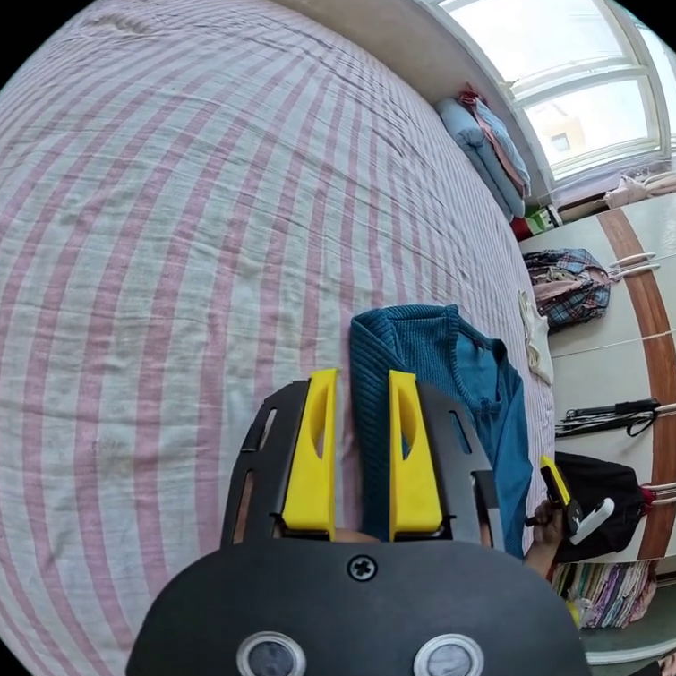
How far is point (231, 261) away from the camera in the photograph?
21.5cm

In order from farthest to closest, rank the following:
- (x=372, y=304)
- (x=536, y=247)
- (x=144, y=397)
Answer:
1. (x=536, y=247)
2. (x=372, y=304)
3. (x=144, y=397)

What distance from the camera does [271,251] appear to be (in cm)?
24.6

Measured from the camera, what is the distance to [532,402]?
29.79 inches

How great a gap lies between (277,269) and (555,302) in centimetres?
221.8

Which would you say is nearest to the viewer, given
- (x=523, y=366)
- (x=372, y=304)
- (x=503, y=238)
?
(x=372, y=304)

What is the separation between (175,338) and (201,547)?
6.28 inches

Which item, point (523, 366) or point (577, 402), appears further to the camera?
point (577, 402)

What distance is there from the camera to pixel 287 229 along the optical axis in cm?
26.5

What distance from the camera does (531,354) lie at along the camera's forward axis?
0.85 m

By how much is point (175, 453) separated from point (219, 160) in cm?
28.6

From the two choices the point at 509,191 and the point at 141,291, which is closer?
the point at 141,291

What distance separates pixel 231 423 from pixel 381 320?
192mm

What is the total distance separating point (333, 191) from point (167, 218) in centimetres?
22.6

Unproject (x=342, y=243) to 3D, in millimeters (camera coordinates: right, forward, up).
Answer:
(5, 312, 121)

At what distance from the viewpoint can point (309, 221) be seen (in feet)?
0.94

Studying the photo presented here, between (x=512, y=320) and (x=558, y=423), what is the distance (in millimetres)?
1568

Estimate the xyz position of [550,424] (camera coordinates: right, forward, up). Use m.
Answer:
(1.044, 0.913, -0.394)

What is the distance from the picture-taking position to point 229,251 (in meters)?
0.22

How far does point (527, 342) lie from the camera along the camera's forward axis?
86.1 cm

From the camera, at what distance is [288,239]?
26.3 centimetres

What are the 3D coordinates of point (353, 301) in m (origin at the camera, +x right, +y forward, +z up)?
(0.018, 0.297, 0.044)

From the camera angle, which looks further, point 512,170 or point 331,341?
point 512,170
